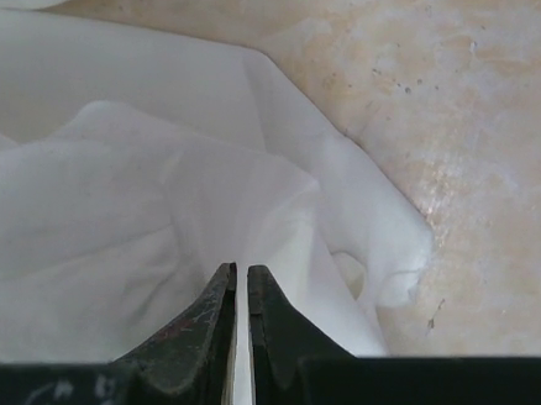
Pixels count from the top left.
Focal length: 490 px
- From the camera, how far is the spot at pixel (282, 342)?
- 8.4 cm.
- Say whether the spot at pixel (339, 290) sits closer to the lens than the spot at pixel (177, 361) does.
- No.
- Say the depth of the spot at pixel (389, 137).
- 27.8 cm.
